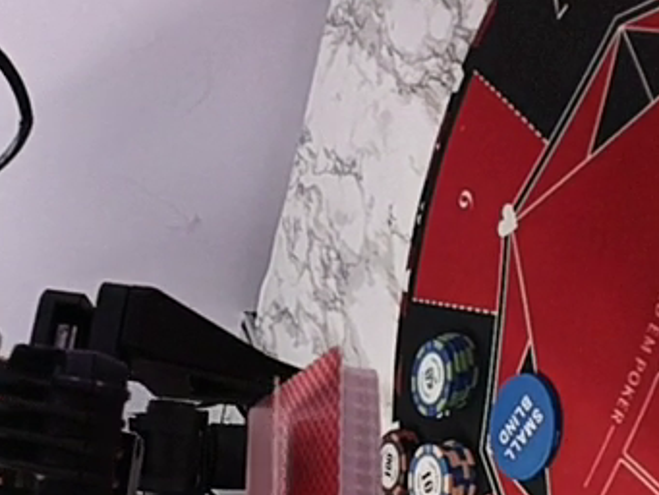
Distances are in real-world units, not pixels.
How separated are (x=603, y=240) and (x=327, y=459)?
166 millimetres

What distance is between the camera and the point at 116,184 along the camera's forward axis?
0.69 meters

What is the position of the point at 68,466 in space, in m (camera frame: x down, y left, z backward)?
(0.035, 0.042, -0.098)

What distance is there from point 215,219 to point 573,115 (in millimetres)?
513

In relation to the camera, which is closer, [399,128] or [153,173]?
[399,128]

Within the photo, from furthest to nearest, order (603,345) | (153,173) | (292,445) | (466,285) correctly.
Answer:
(153,173)
(466,285)
(603,345)
(292,445)

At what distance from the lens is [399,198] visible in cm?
45.1

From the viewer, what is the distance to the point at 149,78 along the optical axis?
658mm

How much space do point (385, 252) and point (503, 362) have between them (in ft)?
0.53

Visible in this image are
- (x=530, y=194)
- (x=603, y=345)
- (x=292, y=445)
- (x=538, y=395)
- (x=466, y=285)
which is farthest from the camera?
(x=466, y=285)

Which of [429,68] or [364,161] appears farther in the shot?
[364,161]

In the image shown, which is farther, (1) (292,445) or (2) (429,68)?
(2) (429,68)

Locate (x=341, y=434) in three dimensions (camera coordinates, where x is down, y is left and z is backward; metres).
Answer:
(0.043, -0.003, -0.152)

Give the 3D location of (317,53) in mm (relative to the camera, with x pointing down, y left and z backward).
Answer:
(-207, 10, -694)

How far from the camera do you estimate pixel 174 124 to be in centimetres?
68.5

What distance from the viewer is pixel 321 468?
6.08 inches

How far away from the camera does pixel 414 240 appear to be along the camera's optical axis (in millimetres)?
416

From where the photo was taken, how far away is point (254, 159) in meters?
0.72

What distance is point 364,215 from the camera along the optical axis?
503 mm

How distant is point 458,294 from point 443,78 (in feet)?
0.47

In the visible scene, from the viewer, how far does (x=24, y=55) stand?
61.0 cm

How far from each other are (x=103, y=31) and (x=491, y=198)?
18.10 inches

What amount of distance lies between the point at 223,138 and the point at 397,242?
0.33m
